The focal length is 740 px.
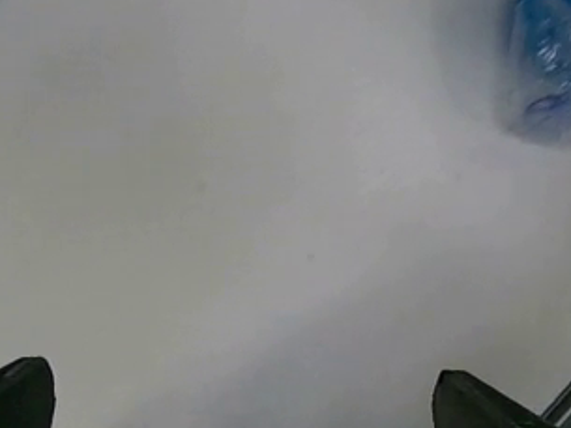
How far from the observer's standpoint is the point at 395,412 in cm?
34.2

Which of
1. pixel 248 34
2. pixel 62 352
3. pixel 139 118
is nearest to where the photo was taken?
pixel 62 352

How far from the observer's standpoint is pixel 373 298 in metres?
0.36

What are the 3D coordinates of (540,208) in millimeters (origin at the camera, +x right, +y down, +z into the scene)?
(139, -2, 408)

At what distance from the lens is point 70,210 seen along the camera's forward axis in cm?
33.0

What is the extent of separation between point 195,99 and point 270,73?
0.143ft

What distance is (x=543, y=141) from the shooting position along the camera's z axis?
16.73 inches

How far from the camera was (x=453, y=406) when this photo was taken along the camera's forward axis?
0.13 meters

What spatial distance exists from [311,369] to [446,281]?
0.287 ft

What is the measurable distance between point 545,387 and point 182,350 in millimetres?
188

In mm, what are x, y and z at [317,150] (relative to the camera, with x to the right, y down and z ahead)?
(16, -31, 379)

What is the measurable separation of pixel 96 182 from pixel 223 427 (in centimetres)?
12.5

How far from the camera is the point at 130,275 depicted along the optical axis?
1.075 ft

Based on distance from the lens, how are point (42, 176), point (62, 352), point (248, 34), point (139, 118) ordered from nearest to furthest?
point (62, 352), point (42, 176), point (139, 118), point (248, 34)

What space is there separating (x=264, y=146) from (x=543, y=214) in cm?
16.0

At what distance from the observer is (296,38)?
39.9 cm

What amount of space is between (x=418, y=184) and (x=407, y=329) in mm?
79

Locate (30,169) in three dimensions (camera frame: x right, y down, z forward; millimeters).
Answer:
(-114, -20, 332)

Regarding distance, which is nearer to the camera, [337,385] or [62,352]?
[62,352]

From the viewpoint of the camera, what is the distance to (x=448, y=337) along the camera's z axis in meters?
0.36

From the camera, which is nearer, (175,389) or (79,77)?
(175,389)

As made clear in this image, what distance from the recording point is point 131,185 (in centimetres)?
34.3

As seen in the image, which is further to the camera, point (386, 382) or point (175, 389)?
point (386, 382)
